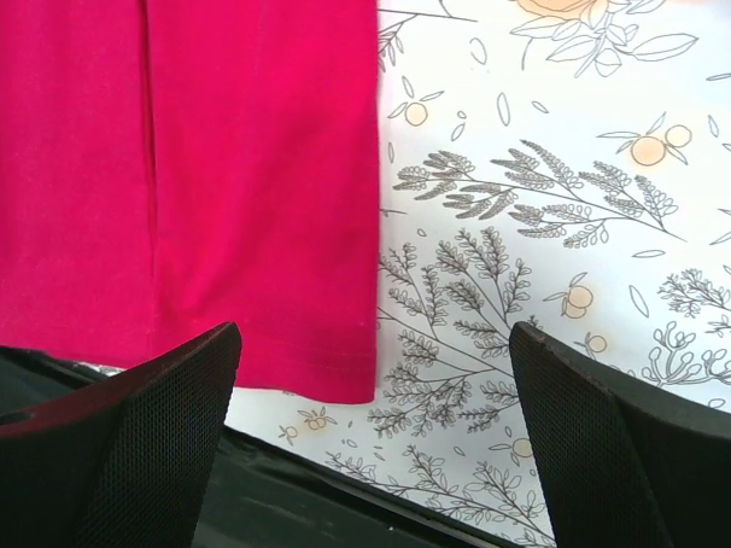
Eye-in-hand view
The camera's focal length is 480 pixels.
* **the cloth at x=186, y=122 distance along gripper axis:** 10.8 cm
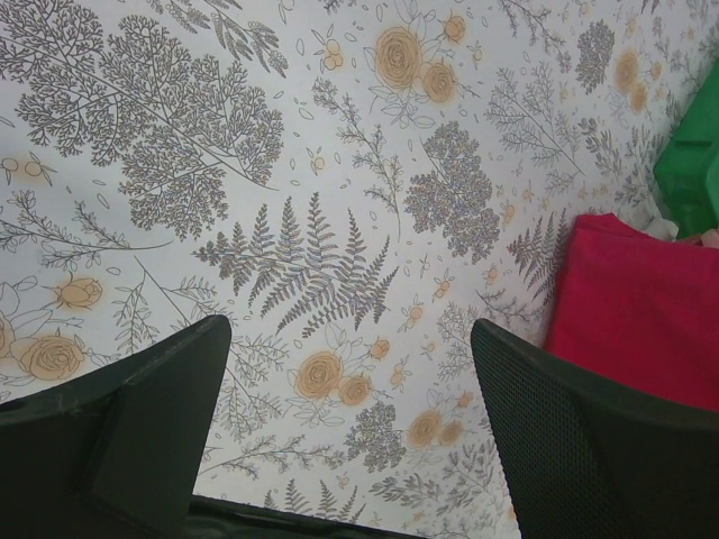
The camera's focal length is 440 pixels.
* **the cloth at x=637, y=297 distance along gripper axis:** 17.3 cm
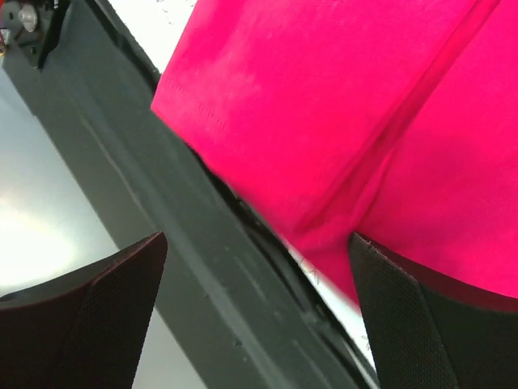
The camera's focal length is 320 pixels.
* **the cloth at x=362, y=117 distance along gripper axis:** 3.0 cm
